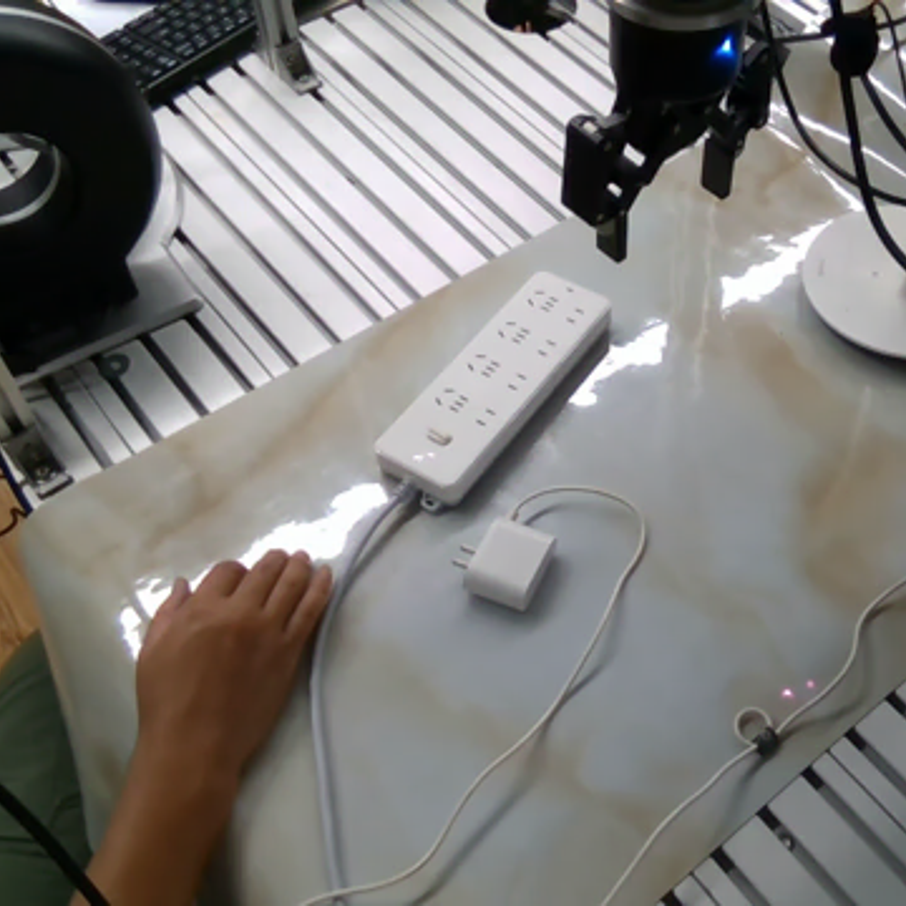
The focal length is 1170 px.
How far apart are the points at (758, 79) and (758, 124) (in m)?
0.035
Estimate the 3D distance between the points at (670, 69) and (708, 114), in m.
0.062
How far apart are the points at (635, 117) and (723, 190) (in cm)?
12.2
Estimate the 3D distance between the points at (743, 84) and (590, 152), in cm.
12.8
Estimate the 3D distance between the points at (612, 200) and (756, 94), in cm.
11.5
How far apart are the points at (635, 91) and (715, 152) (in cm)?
11.5
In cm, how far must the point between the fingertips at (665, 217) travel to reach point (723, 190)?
4.3
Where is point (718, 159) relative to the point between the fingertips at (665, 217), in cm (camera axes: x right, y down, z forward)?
3.3, -3.6, -0.4
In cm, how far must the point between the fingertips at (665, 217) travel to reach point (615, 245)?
5.1
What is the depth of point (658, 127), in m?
0.664
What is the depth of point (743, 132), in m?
0.724
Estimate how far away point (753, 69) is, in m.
0.695
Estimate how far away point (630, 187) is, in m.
0.681
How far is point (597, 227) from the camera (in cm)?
70.6
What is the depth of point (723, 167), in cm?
74.2
